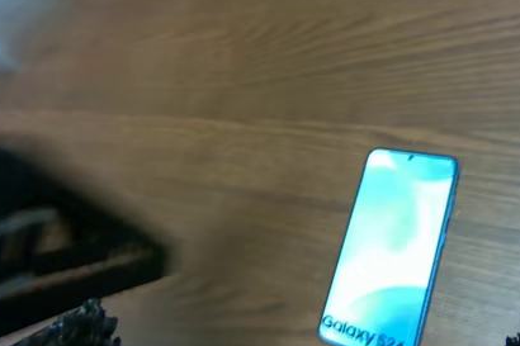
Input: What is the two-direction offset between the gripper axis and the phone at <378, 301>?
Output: Right 4.0 cm, down 13.4 cm
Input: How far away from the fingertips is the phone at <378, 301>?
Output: About 21.5 cm
